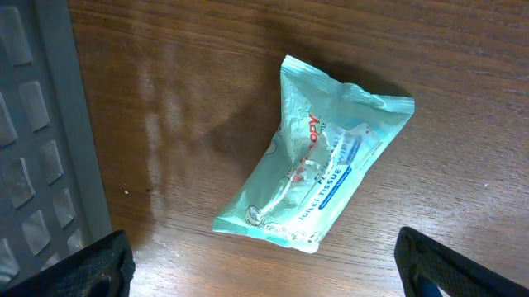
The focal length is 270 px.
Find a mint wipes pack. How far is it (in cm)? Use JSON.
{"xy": [342, 122], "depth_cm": 14.4}
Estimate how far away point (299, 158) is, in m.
0.155
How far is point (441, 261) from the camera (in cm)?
7.3
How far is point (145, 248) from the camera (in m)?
0.265
